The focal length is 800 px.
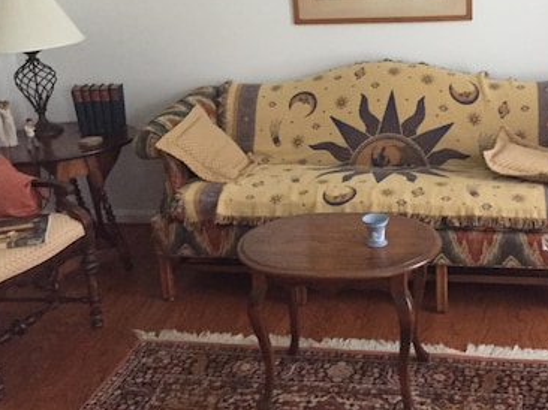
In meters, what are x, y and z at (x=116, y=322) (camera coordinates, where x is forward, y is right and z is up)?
(3.47, -0.66, -0.49)

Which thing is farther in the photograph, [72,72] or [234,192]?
[72,72]

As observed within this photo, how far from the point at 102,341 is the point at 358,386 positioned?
3.62 ft

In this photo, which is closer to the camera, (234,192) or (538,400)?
(538,400)

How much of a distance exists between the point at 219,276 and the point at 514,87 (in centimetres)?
164

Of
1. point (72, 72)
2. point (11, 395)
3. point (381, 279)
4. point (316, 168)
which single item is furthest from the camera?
point (72, 72)

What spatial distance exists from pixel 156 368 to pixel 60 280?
3.27 ft

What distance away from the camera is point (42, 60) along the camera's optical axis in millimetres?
4360

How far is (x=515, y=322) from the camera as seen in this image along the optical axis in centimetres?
315

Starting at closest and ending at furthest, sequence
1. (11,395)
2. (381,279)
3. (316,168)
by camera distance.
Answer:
1. (381,279)
2. (11,395)
3. (316,168)

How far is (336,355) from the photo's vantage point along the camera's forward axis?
3028 mm

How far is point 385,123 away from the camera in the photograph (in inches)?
146

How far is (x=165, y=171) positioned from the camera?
3.52m

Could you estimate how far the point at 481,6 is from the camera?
3714mm

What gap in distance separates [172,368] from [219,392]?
10.4 inches

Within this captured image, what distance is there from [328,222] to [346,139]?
982 millimetres

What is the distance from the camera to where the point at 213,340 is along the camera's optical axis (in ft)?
10.6

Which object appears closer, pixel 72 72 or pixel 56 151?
pixel 56 151

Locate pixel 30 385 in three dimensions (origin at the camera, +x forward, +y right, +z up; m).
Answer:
(3.05, -0.88, -0.65)

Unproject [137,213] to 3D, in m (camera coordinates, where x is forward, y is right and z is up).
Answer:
(4.53, -0.75, -0.04)

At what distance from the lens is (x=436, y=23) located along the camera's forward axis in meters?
3.79

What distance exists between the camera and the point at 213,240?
343 centimetres

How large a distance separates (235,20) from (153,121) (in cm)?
80
